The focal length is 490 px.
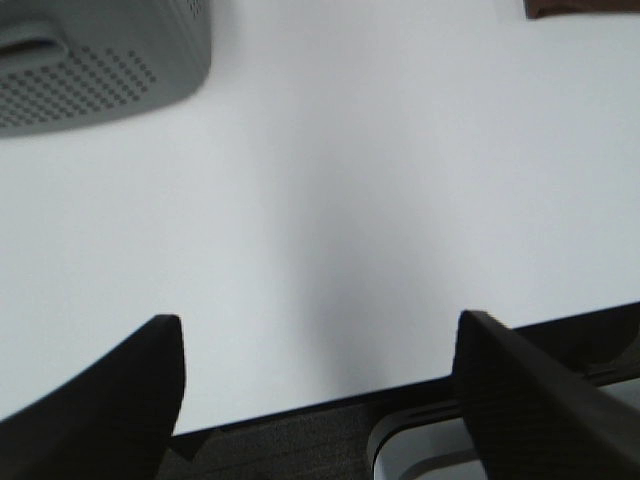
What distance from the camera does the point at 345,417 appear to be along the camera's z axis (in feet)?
3.481

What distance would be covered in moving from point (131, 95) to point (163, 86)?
24mm

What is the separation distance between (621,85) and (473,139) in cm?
13.5

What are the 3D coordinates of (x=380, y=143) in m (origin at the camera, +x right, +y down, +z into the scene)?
(0.052, -0.063, 0.414)

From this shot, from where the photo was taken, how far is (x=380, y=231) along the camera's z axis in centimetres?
40.0

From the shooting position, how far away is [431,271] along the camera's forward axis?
393mm

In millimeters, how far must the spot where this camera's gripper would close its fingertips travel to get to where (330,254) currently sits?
276

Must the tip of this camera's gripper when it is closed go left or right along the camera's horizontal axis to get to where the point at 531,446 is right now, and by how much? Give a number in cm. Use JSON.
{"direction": "right", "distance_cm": 3.6}

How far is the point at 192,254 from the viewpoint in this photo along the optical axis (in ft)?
1.306

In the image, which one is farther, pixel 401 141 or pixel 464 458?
pixel 464 458

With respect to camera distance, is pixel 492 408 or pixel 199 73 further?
pixel 199 73

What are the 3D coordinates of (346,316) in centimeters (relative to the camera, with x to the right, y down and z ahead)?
(2.2, 7.7, 38.7)

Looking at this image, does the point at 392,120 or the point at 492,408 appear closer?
the point at 492,408

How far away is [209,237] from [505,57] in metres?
0.293

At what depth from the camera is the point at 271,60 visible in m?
0.429

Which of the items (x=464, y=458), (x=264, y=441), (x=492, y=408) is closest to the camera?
(x=492, y=408)

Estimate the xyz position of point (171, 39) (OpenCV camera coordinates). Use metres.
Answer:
(-0.096, -0.117, 0.326)

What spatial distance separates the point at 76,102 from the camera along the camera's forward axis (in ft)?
1.190

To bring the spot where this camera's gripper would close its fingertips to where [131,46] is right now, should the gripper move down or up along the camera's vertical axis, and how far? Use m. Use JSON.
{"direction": "up", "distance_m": 0.139}

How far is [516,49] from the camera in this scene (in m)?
0.427

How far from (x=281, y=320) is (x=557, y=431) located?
32.2 centimetres

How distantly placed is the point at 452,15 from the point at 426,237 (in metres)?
0.198

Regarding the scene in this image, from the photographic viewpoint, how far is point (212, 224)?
1.320ft

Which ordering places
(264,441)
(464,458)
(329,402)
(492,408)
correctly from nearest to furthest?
(492,408) → (329,402) → (464,458) → (264,441)

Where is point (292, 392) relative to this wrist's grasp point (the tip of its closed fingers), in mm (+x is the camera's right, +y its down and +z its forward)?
(-19, 101, 256)

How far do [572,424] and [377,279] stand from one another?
0.320 metres

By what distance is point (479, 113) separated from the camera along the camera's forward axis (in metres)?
0.417
